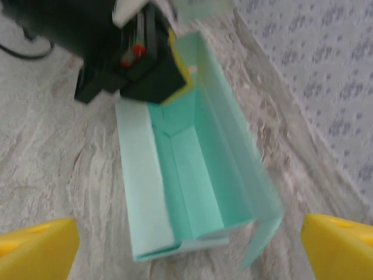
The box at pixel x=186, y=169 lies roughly 7.0 inches from the fingertips.
